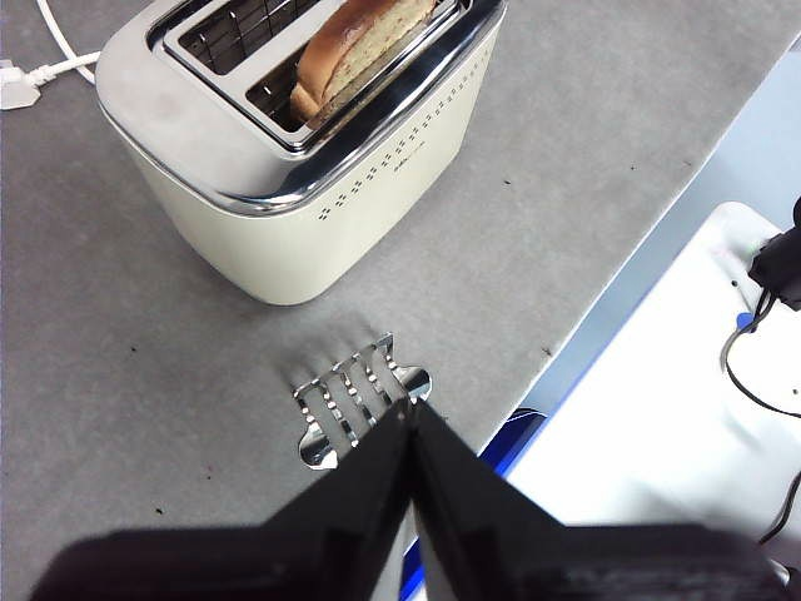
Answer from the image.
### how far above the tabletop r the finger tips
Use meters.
0.328 m

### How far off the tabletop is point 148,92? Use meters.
0.184 m

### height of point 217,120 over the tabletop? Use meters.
0.184 m

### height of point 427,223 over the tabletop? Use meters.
0.000 m

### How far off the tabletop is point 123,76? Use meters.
0.184 m

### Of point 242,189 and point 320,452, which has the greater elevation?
Point 242,189

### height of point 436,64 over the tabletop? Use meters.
0.187 m

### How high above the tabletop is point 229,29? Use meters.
0.162 m

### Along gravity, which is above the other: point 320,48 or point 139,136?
Point 320,48

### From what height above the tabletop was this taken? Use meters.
0.453 m

